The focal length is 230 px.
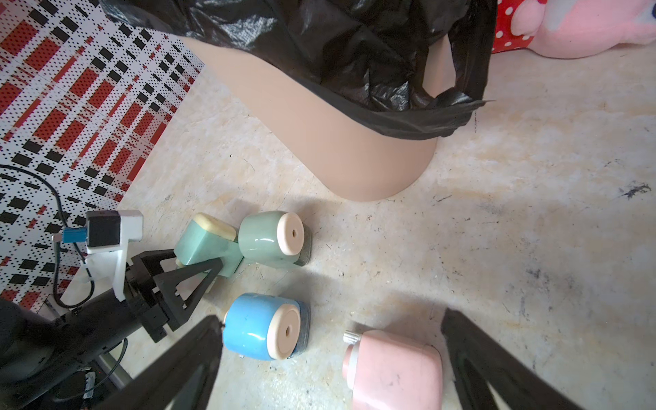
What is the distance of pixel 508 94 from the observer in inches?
12.44

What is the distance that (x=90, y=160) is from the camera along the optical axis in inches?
22.51

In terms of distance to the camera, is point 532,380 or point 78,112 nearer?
point 532,380

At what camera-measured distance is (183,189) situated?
1.671 feet

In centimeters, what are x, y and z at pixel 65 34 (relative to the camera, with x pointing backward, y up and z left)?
(-50.9, 34.6, 59.0)

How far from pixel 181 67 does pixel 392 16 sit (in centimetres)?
83.8

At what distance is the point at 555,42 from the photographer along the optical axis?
0.276 m

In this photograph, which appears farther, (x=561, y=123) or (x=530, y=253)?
(x=561, y=123)

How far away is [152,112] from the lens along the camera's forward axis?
67.1cm

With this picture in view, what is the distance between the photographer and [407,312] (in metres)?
0.261

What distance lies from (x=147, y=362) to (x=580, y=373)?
1.777 ft

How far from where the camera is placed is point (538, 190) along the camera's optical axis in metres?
0.260

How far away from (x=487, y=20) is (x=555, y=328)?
0.824 feet

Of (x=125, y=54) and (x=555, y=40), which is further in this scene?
(x=125, y=54)

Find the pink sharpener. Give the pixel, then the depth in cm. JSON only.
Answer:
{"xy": [393, 369], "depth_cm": 18.0}

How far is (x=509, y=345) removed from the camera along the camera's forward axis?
21.9 cm

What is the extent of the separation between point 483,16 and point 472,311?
0.791ft

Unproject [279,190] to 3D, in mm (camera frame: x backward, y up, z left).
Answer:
(-406, 19, 89)
